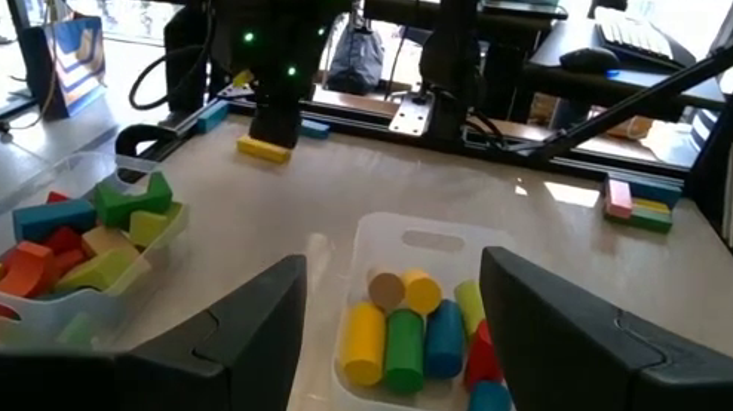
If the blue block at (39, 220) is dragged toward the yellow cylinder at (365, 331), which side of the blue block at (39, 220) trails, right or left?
left
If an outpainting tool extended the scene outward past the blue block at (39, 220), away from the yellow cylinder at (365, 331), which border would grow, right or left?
left
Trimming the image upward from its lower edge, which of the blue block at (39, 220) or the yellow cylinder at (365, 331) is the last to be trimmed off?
the blue block
